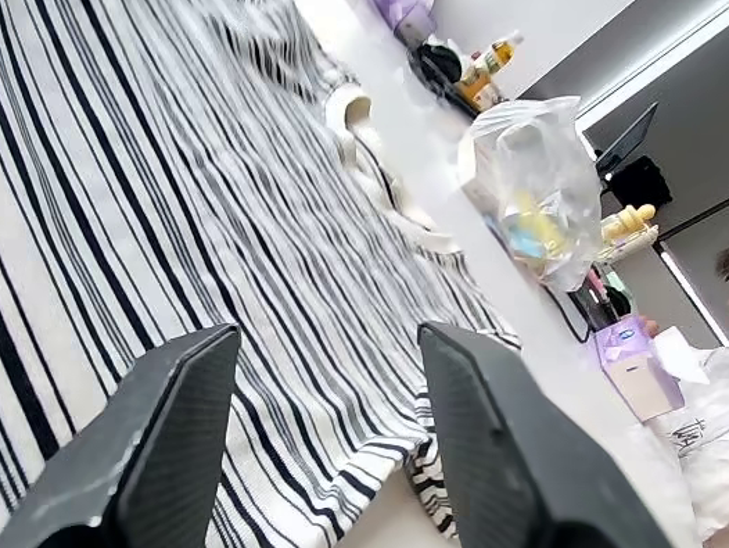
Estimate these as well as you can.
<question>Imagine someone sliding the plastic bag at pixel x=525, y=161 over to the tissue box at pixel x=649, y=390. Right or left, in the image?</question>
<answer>Right</answer>
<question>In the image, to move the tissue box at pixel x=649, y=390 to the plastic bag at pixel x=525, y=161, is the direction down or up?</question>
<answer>Up</answer>
